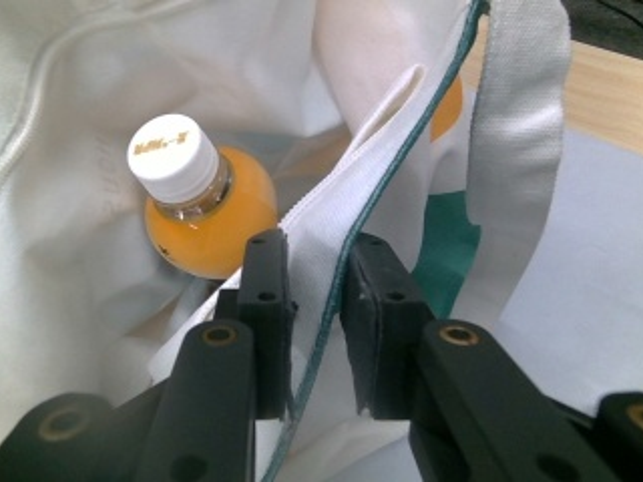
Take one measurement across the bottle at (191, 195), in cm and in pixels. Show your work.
True size ≈ 5.2 cm
Endpoints: (153, 240), (232, 147)
Apparent size = √((232 − 153)² + (240 − 147)²) = 122 px
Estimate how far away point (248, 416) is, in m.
0.056
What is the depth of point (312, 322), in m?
0.106
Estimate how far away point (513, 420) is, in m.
0.055
